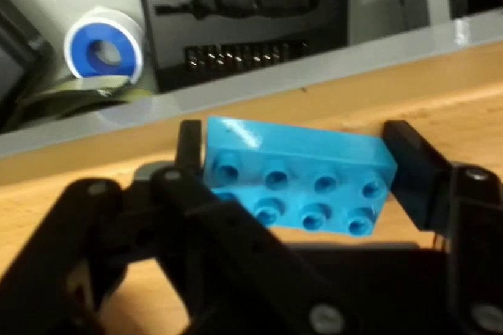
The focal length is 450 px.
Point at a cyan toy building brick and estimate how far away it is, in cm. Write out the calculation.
Pixel: (301, 171)
Opposite edges: (291, 228), (304, 128)
Size in the image = sqrt((304 - 291)^2 + (228 - 128)^2) = 101 px
True size ≈ 3.6 cm
Depth = focal length * true size / size in the image = 450 * 3.6 / 101 = 16.0 cm
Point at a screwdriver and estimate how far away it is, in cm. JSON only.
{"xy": [244, 3], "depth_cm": 28.3}
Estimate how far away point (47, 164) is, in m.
0.215
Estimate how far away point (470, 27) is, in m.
0.206
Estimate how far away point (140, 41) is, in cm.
31.3
